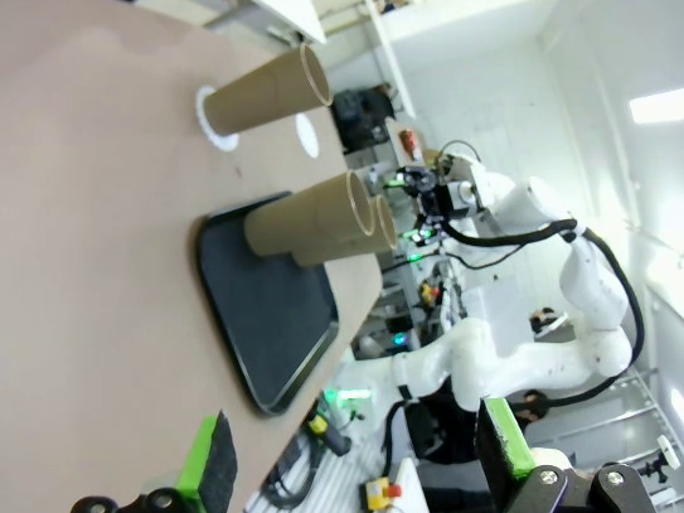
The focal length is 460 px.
### Determine whether point (237,414) or point (659,260) is closer to the camera.
[A] point (237,414) [B] point (659,260)
[A] point (237,414)

### Estimate depth: point (664,14).
[A] 4.08 m [B] 2.13 m [C] 0.58 m [D] 1.12 m
[B] 2.13 m

### Tell me if point (558,446) is farther away than point (0,213).
[A] Yes [B] No
[A] Yes

### point (5,71) further than 0.5 m from cam
[A] Yes [B] No
[B] No

